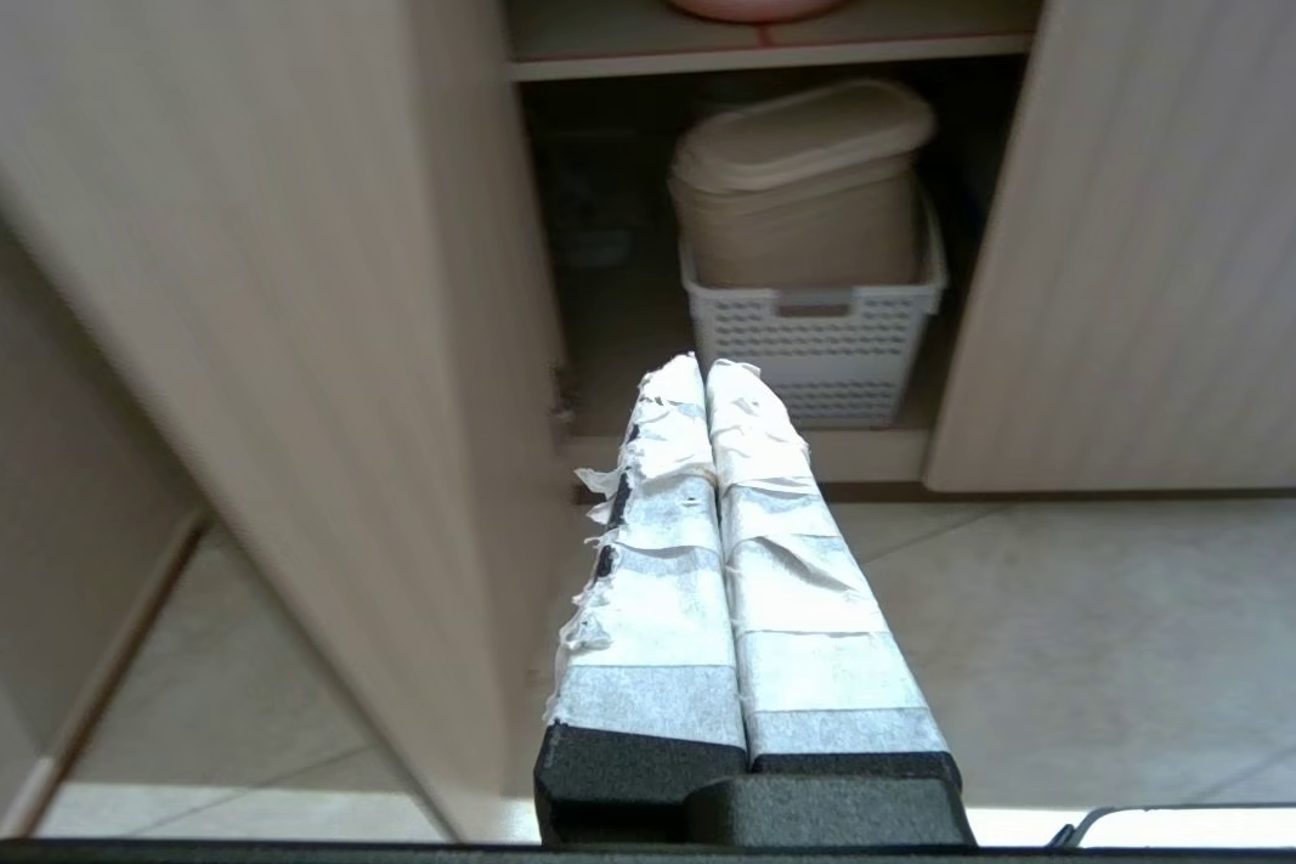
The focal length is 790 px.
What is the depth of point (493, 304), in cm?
62.7
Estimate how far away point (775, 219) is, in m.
0.75
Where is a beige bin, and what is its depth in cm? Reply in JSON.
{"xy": [790, 181], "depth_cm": 72.6}
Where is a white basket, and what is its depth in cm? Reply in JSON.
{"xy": [827, 339], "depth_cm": 82.8}
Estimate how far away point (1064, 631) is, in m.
0.80
